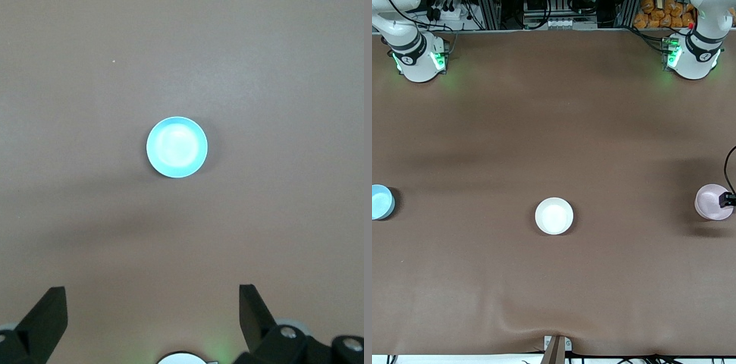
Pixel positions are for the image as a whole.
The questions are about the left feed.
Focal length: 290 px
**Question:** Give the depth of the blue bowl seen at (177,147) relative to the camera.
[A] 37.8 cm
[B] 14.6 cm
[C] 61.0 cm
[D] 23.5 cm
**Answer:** C

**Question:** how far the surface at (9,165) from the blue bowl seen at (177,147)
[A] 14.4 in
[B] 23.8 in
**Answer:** A

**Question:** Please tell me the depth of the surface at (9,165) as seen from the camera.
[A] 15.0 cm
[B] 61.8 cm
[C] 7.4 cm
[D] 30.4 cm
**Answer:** B

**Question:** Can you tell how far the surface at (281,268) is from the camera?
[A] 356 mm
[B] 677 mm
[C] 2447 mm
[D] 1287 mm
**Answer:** B

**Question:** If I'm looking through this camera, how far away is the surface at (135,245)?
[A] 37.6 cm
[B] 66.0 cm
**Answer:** B

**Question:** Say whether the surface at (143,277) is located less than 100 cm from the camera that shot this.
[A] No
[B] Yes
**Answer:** B

